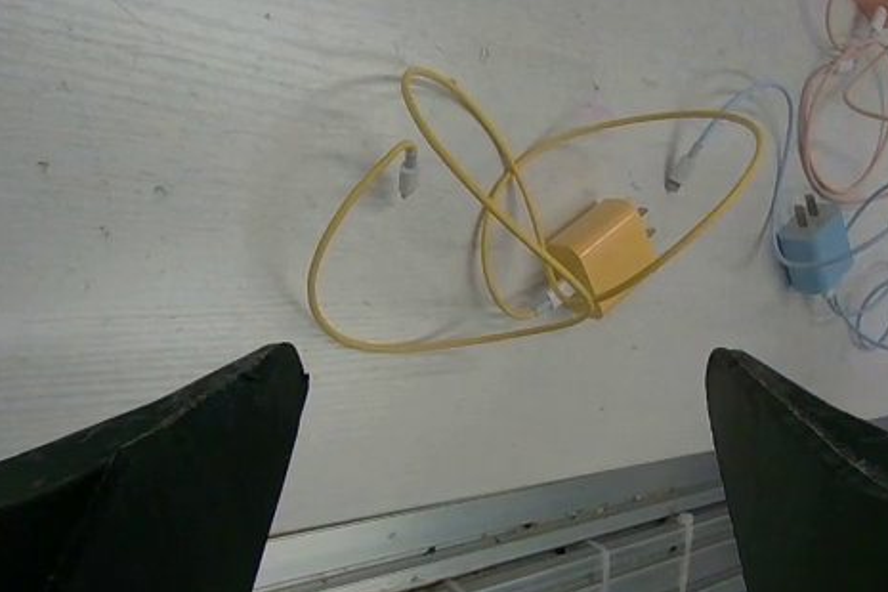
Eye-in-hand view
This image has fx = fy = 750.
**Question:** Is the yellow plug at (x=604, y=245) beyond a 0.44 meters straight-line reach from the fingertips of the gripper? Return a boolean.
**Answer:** false

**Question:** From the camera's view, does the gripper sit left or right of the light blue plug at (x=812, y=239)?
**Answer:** left

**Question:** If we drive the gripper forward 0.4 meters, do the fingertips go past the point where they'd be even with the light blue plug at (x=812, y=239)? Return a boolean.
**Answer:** true

